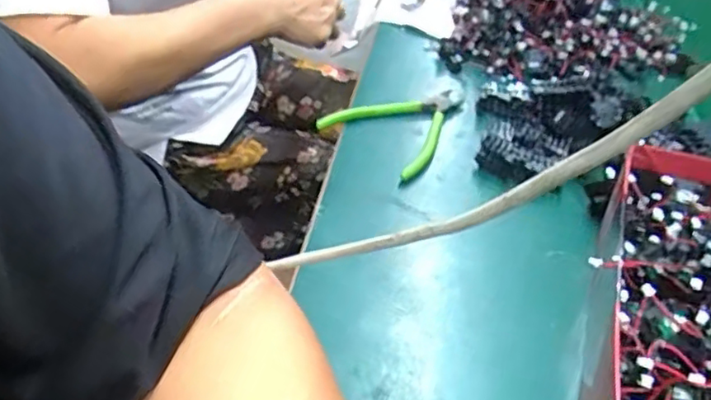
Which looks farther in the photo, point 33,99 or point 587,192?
point 587,192

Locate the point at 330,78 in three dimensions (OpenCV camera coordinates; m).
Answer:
(-0.036, -0.175, 0.897)

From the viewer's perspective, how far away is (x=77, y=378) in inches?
11.15

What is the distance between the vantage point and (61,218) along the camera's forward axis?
0.260 metres

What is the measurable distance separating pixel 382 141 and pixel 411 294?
18.7cm

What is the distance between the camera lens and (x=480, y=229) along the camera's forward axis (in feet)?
1.562

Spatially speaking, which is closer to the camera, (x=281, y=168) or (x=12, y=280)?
(x=12, y=280)

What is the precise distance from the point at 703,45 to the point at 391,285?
0.446m

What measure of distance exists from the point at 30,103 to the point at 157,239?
3.24 inches

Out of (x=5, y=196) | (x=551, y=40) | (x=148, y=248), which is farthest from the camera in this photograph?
(x=551, y=40)

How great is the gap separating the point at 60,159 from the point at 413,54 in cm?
50.1

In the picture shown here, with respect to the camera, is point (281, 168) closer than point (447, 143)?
No

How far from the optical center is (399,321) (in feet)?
1.366

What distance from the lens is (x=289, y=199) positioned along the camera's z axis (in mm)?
885

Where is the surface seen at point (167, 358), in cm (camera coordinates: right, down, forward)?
(-9.0, 7.5, 29.9)

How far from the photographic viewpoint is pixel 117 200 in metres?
0.283

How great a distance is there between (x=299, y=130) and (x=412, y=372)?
558 mm

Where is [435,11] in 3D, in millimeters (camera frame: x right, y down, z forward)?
(94, -223, 736)

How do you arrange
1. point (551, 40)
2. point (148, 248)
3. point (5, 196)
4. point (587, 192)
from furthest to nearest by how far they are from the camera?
point (551, 40), point (587, 192), point (148, 248), point (5, 196)

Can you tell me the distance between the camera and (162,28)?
1.872 feet

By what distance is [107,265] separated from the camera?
0.281m

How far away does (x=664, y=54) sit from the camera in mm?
657

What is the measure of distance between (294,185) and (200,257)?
0.565 meters
